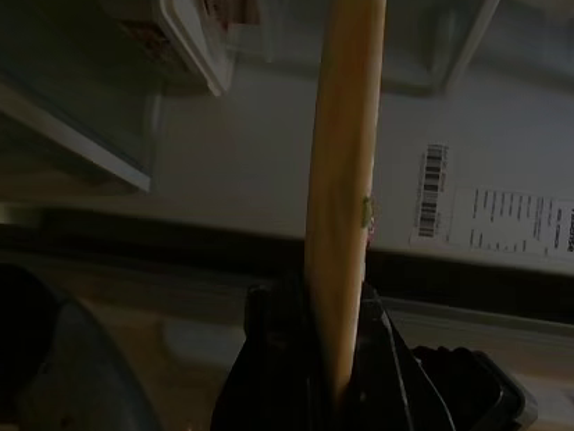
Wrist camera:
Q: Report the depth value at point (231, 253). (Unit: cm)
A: 44.3
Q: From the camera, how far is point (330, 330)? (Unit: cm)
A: 7.5
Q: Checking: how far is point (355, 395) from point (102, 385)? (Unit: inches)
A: 9.8
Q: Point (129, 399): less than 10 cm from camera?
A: No
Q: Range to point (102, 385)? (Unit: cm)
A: 28.6
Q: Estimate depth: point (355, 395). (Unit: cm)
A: 7.0
